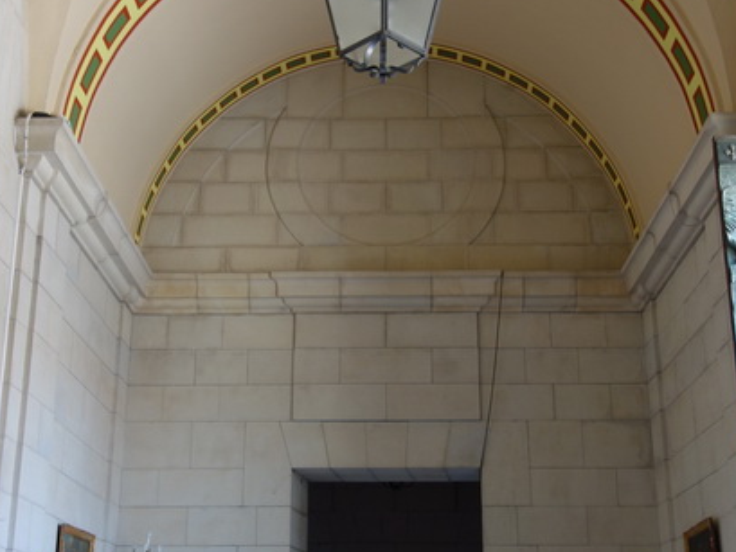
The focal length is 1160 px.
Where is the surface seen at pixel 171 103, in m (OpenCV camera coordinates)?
(-1.71, -1.51, 10.12)

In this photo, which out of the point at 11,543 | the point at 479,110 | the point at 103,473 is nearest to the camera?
the point at 11,543

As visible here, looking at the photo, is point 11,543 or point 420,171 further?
point 420,171

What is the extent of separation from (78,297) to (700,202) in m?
4.51

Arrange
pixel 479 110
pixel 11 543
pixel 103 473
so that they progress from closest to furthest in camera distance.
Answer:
pixel 11 543, pixel 103 473, pixel 479 110

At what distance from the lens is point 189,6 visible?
932cm

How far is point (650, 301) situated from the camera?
390 inches

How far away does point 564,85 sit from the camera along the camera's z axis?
414 inches

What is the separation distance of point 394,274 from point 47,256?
11.1 ft

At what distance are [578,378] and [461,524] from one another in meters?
4.30

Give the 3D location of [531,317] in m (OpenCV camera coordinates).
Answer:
(1.45, 0.37, 10.24)

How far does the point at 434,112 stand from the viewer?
11000 mm

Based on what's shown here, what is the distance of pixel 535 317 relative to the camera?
10.2 m

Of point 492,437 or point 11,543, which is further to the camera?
point 492,437

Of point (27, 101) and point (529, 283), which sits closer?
point (27, 101)

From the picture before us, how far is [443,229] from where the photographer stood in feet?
35.0

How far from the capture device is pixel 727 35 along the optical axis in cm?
777

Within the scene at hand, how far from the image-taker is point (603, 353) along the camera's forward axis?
1014 centimetres

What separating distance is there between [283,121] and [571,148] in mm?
2724

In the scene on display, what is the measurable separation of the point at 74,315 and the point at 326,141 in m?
3.41

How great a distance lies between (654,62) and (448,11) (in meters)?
2.25

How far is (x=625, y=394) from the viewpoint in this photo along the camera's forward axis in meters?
10.0

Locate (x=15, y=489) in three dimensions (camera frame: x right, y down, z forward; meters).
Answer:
(-2.13, 1.30, 6.98)
